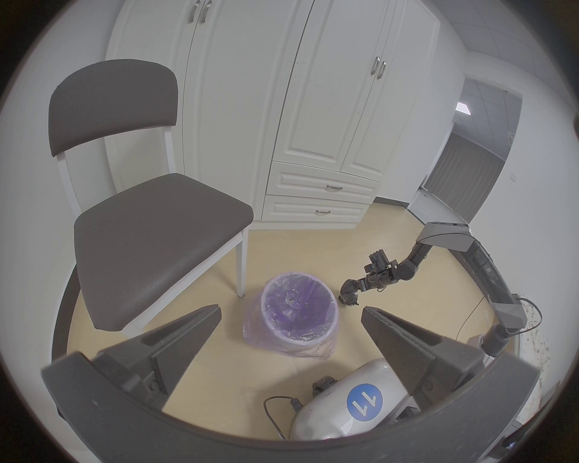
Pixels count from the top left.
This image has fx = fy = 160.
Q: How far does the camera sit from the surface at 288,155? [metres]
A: Approx. 0.70 m
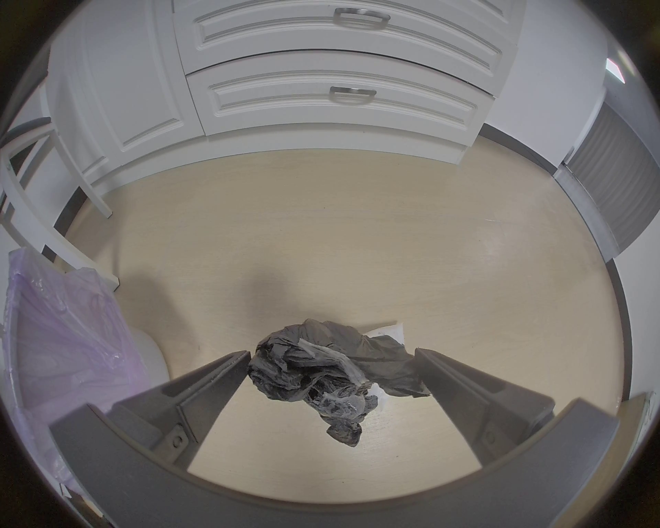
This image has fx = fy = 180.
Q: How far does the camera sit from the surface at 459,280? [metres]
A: Approx. 0.28 m
